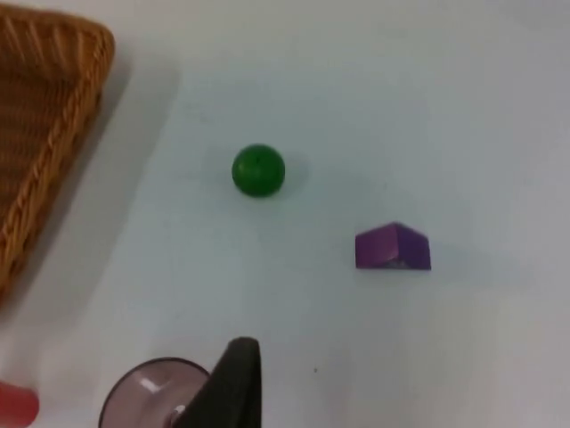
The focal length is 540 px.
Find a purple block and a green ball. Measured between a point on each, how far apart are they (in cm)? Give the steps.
Purple block: pixel (393, 245), depth: about 40.9 cm
Green ball: pixel (258, 168), depth: about 43.7 cm
Offset across the image: about 11.9 cm
Depth offset = 43.7 - 40.9 = 2.8 cm
Distance = sqrt(offset across the image^2 + depth offset^2) = sqrt(11.9^2 + 2.8^2) = 12.2 cm
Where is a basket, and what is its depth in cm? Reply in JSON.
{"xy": [56, 55], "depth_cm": 48.6}
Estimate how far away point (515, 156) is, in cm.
48.1
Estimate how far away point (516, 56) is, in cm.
53.2
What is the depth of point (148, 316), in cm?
42.1
